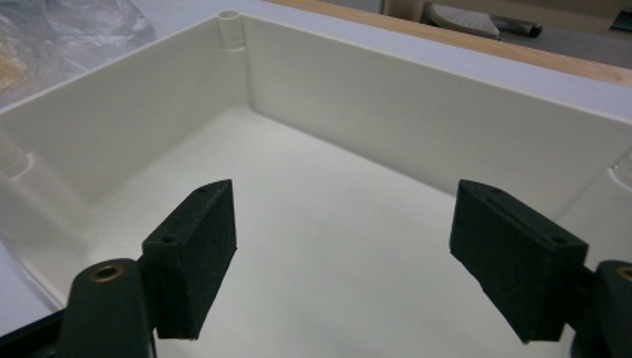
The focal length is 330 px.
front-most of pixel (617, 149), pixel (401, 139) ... pixel (617, 149)
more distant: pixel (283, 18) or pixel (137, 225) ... pixel (283, 18)
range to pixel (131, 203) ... 21.8cm
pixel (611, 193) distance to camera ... 16.5cm
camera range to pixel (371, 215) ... 21.4cm
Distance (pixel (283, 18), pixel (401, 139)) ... 30.9cm
